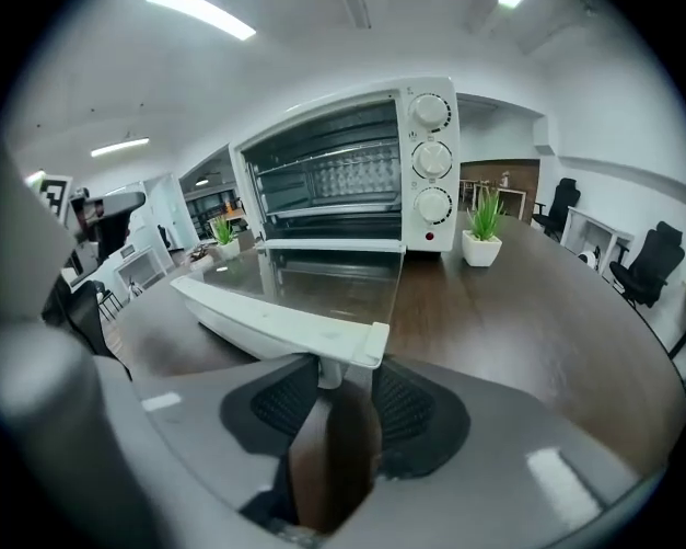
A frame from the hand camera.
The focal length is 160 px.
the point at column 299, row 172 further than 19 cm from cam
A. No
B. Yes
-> B. Yes
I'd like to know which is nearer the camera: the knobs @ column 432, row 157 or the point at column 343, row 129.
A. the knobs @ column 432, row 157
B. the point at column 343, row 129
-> A. the knobs @ column 432, row 157
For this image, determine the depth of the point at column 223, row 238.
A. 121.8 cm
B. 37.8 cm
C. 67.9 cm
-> B. 37.8 cm
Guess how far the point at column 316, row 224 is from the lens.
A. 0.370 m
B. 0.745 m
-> A. 0.370 m
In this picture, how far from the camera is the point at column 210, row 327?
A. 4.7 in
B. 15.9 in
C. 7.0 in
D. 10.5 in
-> C. 7.0 in
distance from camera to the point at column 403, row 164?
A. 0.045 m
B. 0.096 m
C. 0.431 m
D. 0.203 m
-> D. 0.203 m
